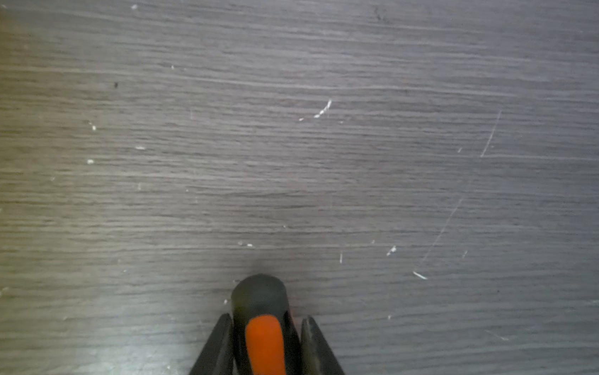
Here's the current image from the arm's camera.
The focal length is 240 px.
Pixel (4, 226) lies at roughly 85 mm from the camera.
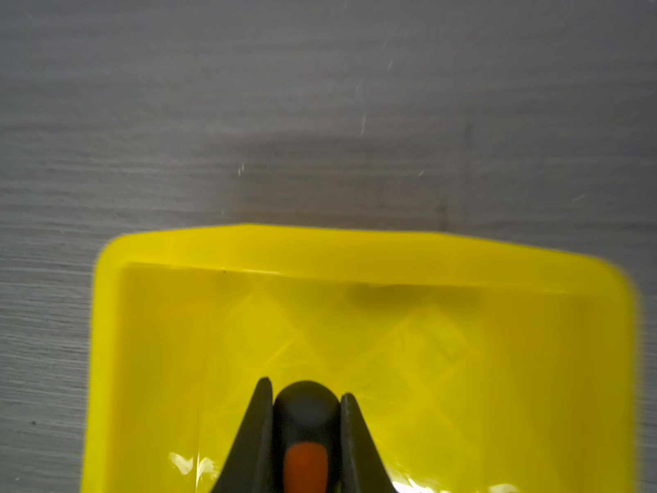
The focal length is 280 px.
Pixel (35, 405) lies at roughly 169 mm from the camera.
